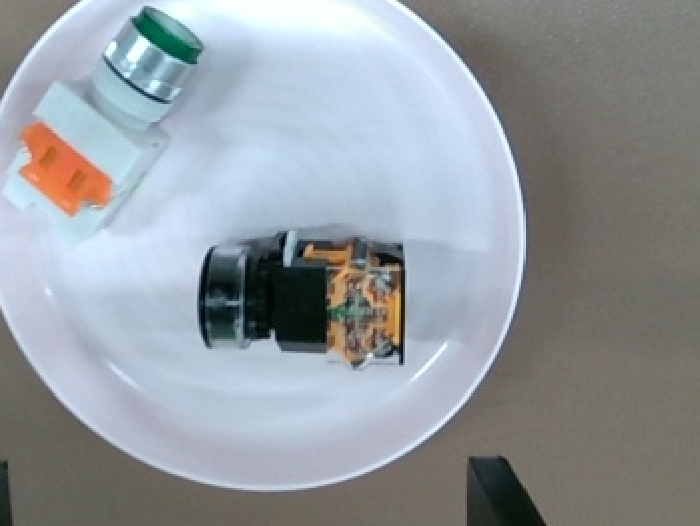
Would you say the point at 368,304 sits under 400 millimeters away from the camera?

yes

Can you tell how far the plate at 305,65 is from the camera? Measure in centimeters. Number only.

25.1

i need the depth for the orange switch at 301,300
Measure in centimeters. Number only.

24.9

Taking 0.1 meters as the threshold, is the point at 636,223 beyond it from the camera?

yes

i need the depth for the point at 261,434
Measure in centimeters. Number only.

29.1

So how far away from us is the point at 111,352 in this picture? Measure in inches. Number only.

11.4

